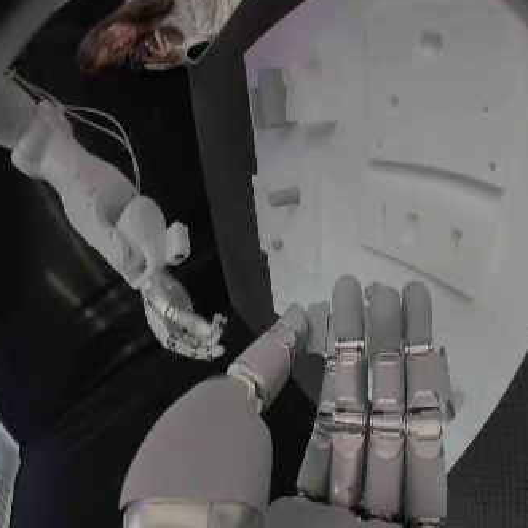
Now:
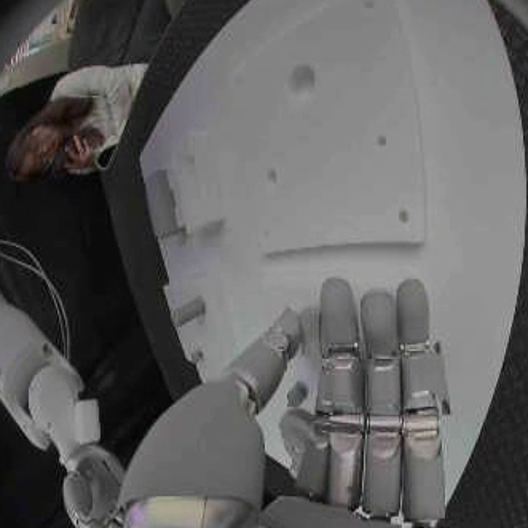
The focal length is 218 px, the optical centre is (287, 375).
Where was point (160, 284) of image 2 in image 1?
[249, 172]
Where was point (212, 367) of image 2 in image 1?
[291, 256]
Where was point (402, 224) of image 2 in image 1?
[490, 171]
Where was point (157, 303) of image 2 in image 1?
[236, 193]
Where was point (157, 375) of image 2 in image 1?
[210, 273]
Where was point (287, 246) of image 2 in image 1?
[396, 160]
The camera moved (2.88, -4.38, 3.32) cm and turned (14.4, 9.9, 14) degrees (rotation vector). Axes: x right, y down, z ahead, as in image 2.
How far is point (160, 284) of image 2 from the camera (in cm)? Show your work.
Match in image 1: (249, 172)
Lens distortion: too large to triangulate
Depth by eye ≈ 33.2 cm
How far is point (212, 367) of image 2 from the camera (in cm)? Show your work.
Match in image 1: (291, 256)
Lens distortion: too large to triangulate
Depth by eye ≈ 28.3 cm
